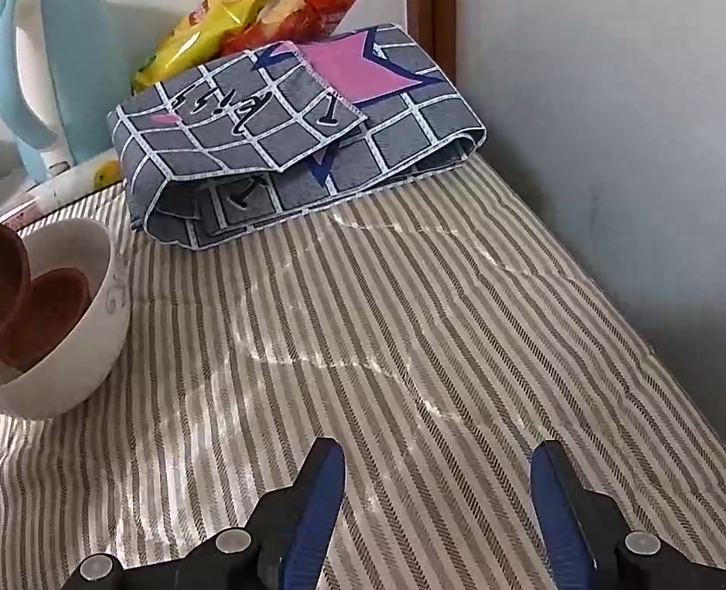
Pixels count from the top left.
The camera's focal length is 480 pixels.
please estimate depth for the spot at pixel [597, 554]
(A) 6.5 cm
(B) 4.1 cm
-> A
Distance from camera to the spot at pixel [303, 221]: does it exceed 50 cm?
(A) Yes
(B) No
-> B
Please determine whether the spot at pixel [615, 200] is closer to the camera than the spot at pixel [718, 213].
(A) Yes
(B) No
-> B
